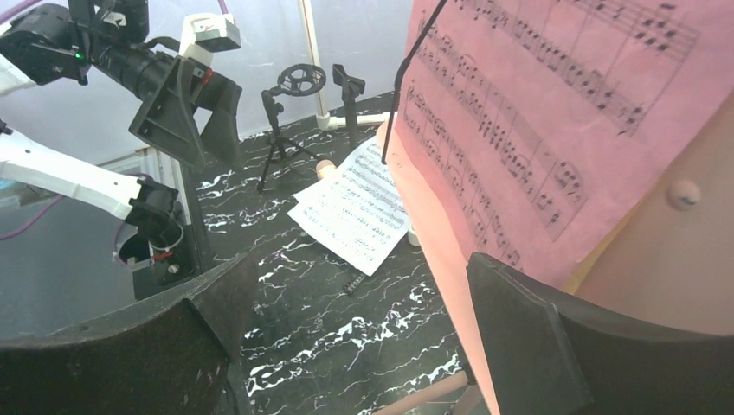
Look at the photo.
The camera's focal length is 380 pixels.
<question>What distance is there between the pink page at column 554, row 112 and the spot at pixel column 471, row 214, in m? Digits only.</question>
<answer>0.082</answer>
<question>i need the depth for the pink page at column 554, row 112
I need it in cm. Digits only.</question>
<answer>14.3</answer>
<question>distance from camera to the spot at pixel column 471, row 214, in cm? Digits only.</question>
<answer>21.4</answer>
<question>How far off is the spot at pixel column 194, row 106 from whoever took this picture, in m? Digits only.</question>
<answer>0.466</answer>
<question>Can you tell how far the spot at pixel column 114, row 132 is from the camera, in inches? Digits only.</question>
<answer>34.7</answer>
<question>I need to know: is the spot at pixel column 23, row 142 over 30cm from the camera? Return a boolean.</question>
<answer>true</answer>
